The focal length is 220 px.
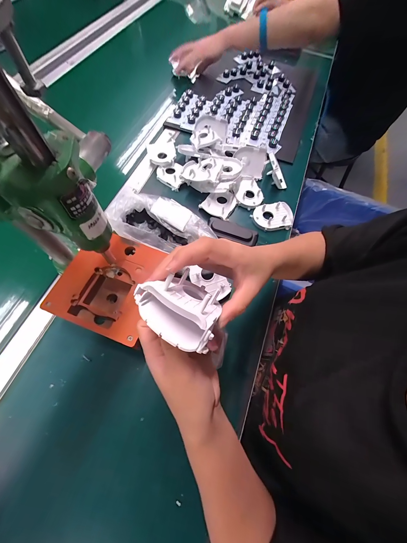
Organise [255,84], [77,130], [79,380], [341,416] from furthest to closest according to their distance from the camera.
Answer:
[255,84], [79,380], [77,130], [341,416]

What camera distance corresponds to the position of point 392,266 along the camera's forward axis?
0.736ft

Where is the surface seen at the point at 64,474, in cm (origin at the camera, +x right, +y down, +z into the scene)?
(-18.3, 26.8, 29.0)

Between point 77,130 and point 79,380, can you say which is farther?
point 79,380

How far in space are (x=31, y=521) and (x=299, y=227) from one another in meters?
0.963

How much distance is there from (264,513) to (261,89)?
922mm

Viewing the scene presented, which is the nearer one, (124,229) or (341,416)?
(341,416)

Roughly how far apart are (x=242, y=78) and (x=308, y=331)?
31.84 inches

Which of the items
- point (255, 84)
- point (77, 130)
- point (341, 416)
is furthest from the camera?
point (255, 84)

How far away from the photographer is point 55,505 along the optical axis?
279 millimetres

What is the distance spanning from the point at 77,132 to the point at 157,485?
0.443m

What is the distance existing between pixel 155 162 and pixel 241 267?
0.417 m

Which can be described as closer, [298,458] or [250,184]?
[298,458]

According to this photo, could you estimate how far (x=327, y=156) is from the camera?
0.915 m

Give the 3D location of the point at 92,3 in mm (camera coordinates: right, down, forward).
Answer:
(-489, -1186, 971)

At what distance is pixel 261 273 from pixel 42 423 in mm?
369

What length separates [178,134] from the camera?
1.891 feet

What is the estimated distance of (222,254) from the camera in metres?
0.197

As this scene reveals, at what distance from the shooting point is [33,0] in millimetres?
1001

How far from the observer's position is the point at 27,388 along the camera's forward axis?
0.331 metres

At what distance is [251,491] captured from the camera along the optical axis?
225mm

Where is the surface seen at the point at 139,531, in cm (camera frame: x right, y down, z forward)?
(-8.0, 32.5, 27.5)

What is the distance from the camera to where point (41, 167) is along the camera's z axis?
16.4cm
